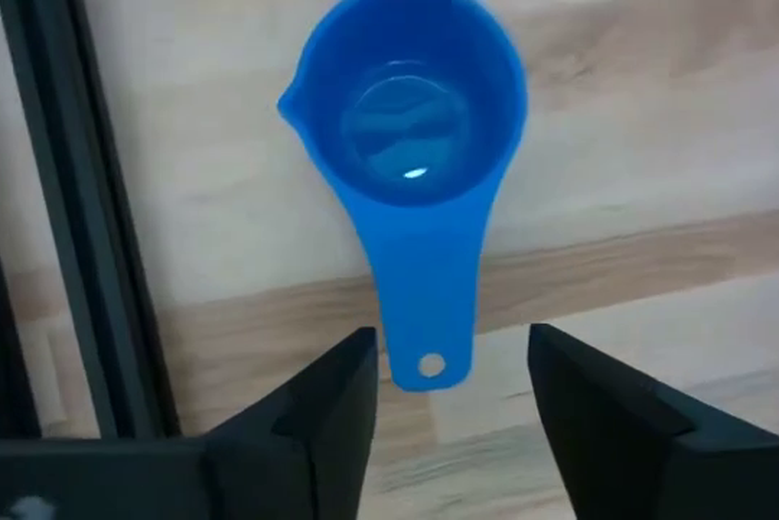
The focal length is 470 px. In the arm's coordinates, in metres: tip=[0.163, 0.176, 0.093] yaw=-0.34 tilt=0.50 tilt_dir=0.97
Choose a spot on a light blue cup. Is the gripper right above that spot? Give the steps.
Light blue cup: pixel (403, 106)
Where the gripper would land: (416, 341)
Offset right in the picture ≈ -0.004 m
Offset up in the picture ≈ 0.094 m
Picture right, in the arm's axes = (cos(yaw), sin(yaw)) = (cos(-0.34), sin(-0.34)) = (0.943, -0.333)
Picture up, in the arm's axes = (-sin(yaw), cos(yaw)) = (0.333, 0.943)
Move = offset right · picture right + offset up · picture up = -0.004 · (0.943, -0.333) + 0.094 · (0.333, 0.943) = (0.028, 0.090) m
Goal = tip + move = (0.163, 0.176) + (0.028, 0.090) = (0.191, 0.266) m
Distance to move = √(0.028² + 0.090²) = 0.094 m
Lined up (within 0.02 m)? 0.094 ≥ 0.02, so no
